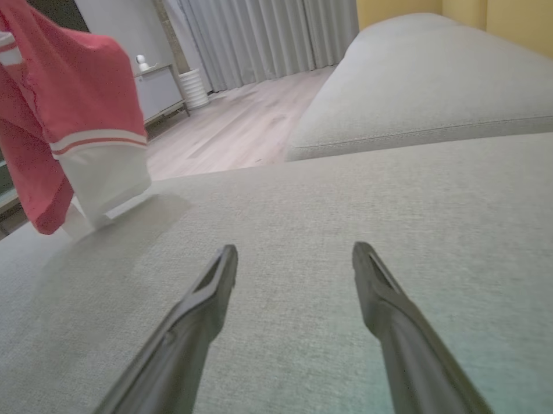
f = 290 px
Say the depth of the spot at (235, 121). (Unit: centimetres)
230.3
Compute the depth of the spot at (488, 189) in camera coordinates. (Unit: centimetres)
21.3
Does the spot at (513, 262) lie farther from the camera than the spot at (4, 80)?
no
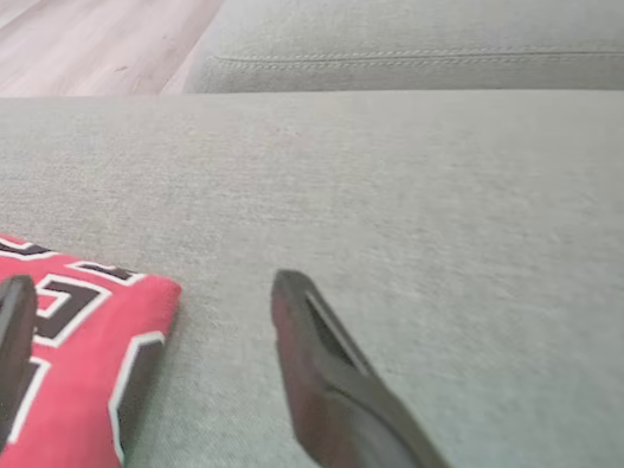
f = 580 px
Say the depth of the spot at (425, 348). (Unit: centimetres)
19.1
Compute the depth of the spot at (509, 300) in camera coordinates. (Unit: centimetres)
20.8
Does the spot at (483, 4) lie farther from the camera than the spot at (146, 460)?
yes
